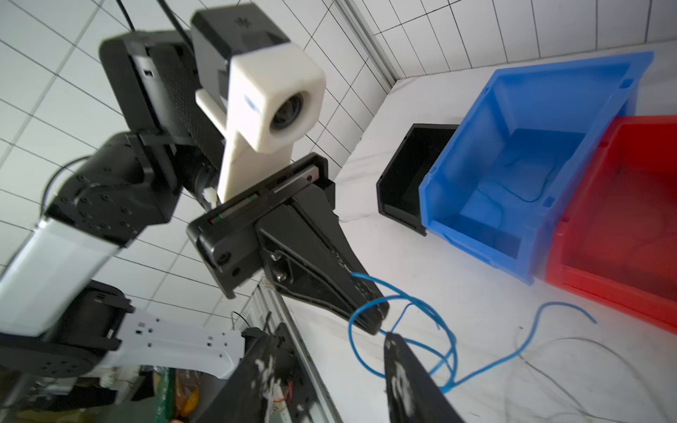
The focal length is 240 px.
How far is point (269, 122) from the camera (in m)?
0.09
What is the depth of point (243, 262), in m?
0.14
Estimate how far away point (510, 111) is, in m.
0.38
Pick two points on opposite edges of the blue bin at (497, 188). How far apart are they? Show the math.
Physical size ≈ 16.2 cm
Edge pixels: (475, 102), (585, 168)
Size in the image = √((585 − 475)² + (168 − 102)²) = 128 px
